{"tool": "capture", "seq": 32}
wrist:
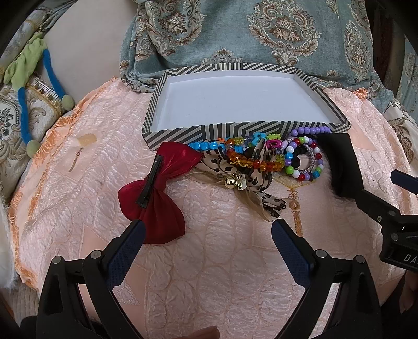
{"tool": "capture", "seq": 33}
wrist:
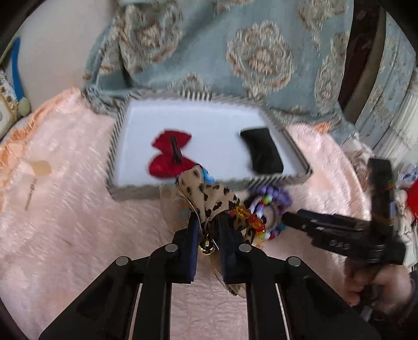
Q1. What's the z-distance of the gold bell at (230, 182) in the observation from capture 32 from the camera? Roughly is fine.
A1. I'd estimate 158 millimeters.

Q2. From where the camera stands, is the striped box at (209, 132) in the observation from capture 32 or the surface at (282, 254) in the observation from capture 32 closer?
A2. Going with the surface at (282, 254) in the observation from capture 32.

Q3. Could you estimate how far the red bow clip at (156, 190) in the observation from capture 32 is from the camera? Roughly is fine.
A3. Estimated at 151 millimeters.

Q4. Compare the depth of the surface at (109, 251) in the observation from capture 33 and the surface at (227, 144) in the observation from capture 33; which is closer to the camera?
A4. The surface at (109, 251) in the observation from capture 33 is nearer.

